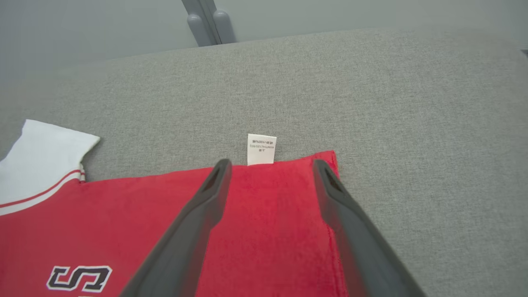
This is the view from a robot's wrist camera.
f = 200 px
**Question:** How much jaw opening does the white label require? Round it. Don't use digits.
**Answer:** three centimetres

